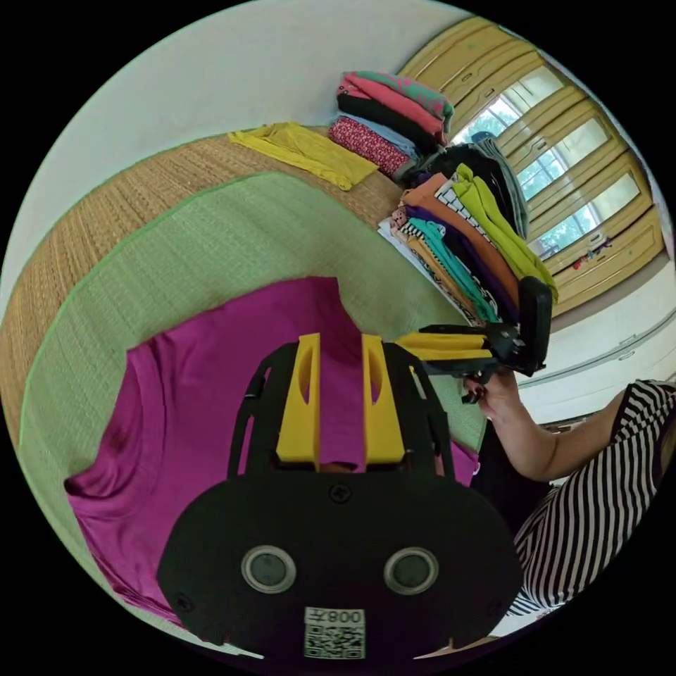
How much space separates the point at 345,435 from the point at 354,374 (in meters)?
0.074

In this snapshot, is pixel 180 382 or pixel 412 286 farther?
pixel 412 286

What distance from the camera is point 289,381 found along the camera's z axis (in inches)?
3.50

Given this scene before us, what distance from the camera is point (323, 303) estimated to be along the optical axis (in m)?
0.252

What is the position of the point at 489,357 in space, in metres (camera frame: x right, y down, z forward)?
(0.152, 0.013, 0.168)

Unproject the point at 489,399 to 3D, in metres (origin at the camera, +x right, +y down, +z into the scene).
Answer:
(0.189, 0.070, 0.206)

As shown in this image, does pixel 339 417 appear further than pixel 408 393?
Yes

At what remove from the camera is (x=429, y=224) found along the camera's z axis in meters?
0.320

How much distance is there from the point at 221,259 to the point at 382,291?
246 mm

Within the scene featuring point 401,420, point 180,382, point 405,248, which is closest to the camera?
point 401,420

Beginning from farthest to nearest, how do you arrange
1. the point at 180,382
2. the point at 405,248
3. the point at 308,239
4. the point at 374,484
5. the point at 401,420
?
the point at 405,248 > the point at 308,239 > the point at 180,382 > the point at 401,420 > the point at 374,484

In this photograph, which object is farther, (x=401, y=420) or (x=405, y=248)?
(x=405, y=248)

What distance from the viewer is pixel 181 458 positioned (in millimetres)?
135

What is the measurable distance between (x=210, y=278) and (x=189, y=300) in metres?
0.038

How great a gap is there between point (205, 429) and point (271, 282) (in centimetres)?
18.5

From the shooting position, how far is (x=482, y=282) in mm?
350

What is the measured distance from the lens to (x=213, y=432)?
15.9 cm

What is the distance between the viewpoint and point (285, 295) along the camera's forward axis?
0.751 ft

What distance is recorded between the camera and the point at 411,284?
0.360 metres

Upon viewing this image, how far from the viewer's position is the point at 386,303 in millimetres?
314

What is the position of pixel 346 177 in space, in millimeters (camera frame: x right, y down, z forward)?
(14, -404, 380)

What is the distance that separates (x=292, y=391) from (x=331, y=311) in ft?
0.594

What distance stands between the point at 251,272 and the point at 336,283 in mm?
116
